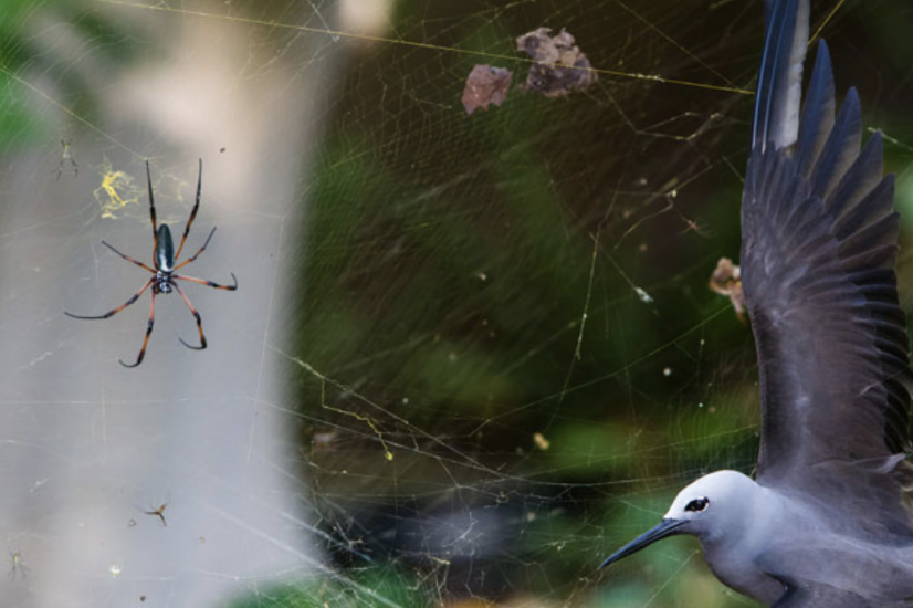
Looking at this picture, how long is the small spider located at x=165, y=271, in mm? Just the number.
92

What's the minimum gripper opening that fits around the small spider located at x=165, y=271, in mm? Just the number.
60

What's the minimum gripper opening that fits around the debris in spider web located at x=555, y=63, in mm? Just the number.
31

